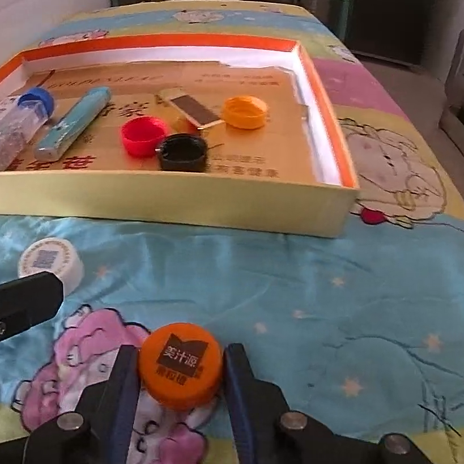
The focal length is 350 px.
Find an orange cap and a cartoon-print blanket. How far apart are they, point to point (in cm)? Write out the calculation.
Orange cap: at (179, 358), depth ≈ 11.6 cm
Cartoon-print blanket: at (383, 328), depth ≈ 13.4 cm
Offset across the image ≈ 9.0 cm
Depth offset = 13.4 - 11.6 = 1.8 cm
Straight-line distance = √(offset across the image² + depth offset²) = √(9.0² + 1.8²) = 9.2 cm
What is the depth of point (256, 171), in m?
0.196
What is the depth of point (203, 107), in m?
0.208
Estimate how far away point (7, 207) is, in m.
0.181
